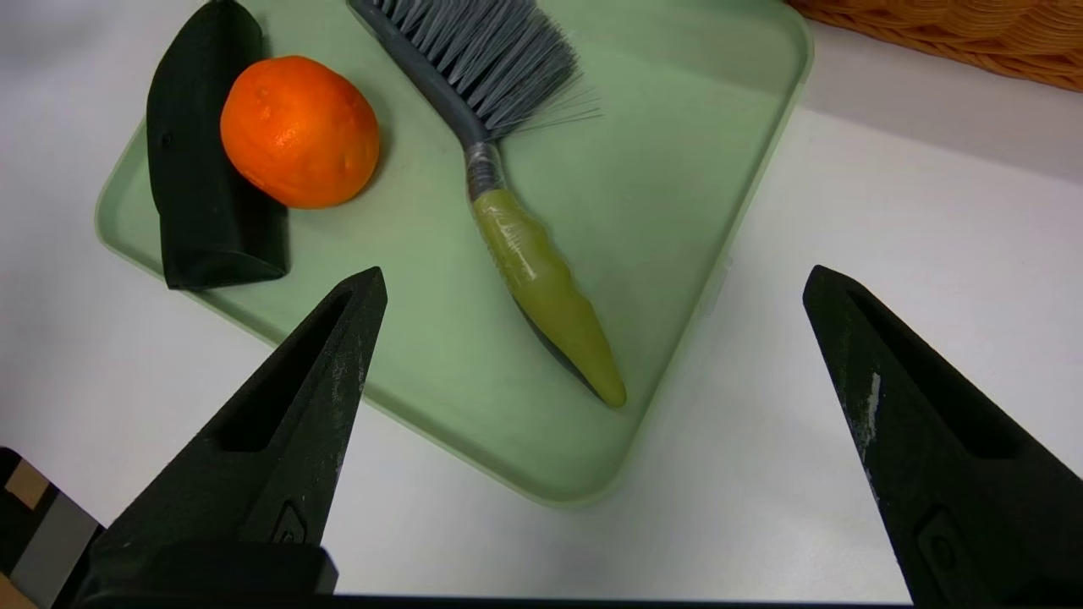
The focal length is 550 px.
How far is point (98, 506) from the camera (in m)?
0.325
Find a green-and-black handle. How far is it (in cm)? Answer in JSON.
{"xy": [540, 269], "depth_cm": 25.1}
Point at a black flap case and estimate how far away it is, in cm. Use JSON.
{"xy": [200, 169], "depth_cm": 30.1}
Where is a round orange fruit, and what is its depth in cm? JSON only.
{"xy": [298, 129], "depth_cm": 25.6}
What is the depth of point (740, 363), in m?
0.248
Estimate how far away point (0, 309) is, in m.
0.381
